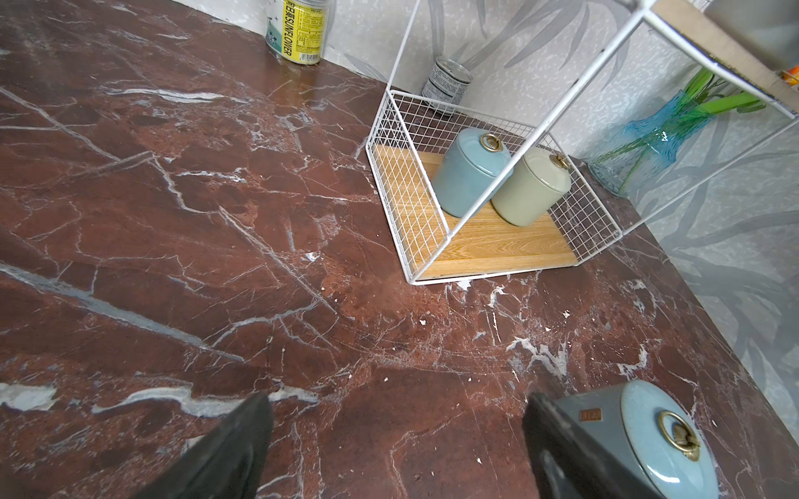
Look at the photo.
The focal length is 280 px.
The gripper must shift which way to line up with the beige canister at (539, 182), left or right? right
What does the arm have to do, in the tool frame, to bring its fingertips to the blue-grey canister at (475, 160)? 85 mm right, then 31 mm up, then 248 mm forward
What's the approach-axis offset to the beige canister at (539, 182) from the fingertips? 277 mm
